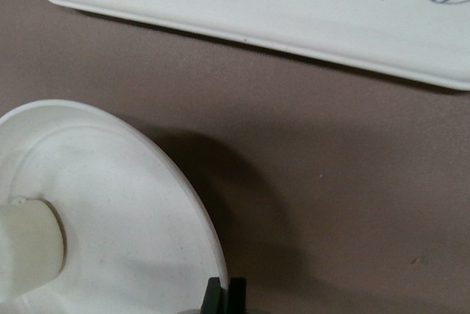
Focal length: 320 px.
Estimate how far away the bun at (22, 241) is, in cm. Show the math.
Physical size ≈ 6.0 cm
Edge pixels: (22, 200), (22, 294)
Size in the image = 294 − 200 = 94 px
Distance from the camera = focal length × physical size ÷ size in the image = 320 × 6.0 ÷ 94 = 20.4 cm
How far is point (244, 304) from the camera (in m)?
0.133
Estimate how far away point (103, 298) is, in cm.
22.3
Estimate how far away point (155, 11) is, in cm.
19.4
